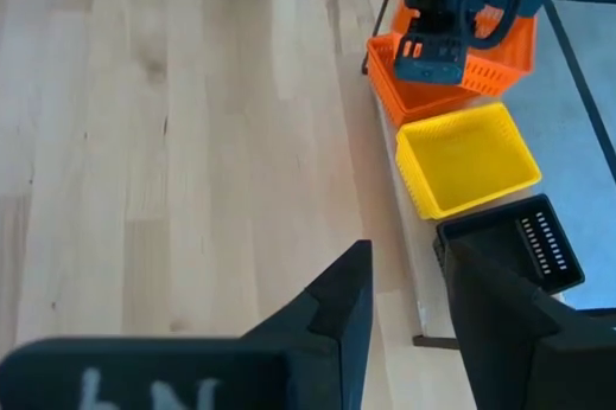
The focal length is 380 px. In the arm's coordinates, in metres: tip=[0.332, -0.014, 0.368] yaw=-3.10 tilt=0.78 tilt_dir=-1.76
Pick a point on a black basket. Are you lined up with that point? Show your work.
Black basket: at (521, 250)
Where the gripper would land if lowered vertically: (303, 333)
Offset right in the picture ≈ 0.273 m
Offset up in the picture ≈ 0.103 m
Picture right, in the arm's axes = (cos(yaw), sin(yaw)) = (cos(-3.10), sin(-3.10)) = (-0.999, -0.042)
Picture up, in the arm's axes = (-sin(yaw), cos(yaw)) = (0.042, -0.999)
Move = offset right × picture right + offset up × picture up = 0.273 × (-0.999, -0.042) + 0.103 × (0.042, -0.999) = (-0.268, -0.114) m
Goal = tip + move = (0.332, -0.014) + (-0.268, -0.114) = (0.064, -0.128) m
Length of the move = √((-0.268)² + (-0.114)²) = 0.291 m
Lined up (within 0.02 m)? 0.291 ≥ 0.02, so no
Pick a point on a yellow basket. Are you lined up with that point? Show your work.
Yellow basket: at (468, 161)
Where the gripper would land if lowered vertically: (303, 333)
Offset right in the picture ≈ 0.200 m
Offset up in the picture ≈ 0.217 m
Picture right, in the arm's axes = (cos(yaw), sin(yaw)) = (cos(-3.10), sin(-3.10)) = (-0.999, -0.042)
Picture up, in the arm's axes = (-sin(yaw), cos(yaw)) = (0.042, -0.999)
Move = offset right × picture right + offset up × picture up = 0.200 × (-0.999, -0.042) + 0.217 × (0.042, -0.999) = (-0.191, -0.225) m
Goal = tip + move = (0.332, -0.014) + (-0.191, -0.225) = (0.141, -0.239) m
Length of the move = √((-0.191)² + (-0.225)²) = 0.295 m
Lined up (within 0.02 m)? 0.295 ≥ 0.02, so no
